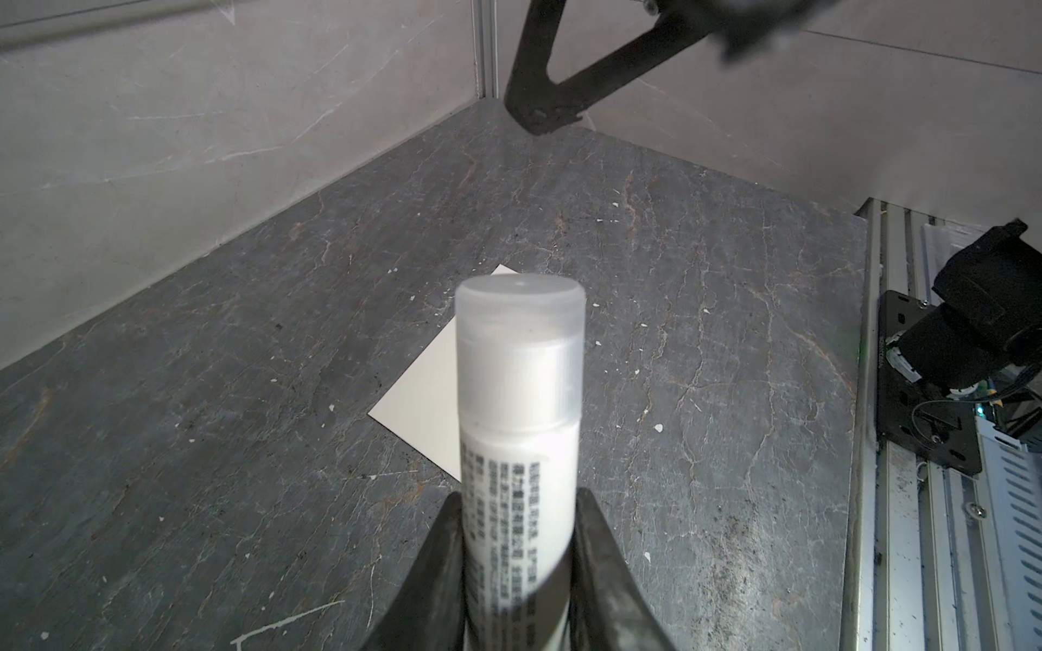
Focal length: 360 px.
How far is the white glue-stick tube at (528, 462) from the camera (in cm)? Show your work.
Real size: about 2.2 cm
Edge pixels: (462, 462), (577, 462)
Apparent size = 577 - 462 = 115 px
Distance = focal length * real size / apparent size = 360 * 2.2 / 115 = 6.9 cm
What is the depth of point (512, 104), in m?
0.114
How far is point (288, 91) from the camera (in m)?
0.492
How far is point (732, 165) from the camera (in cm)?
64.3
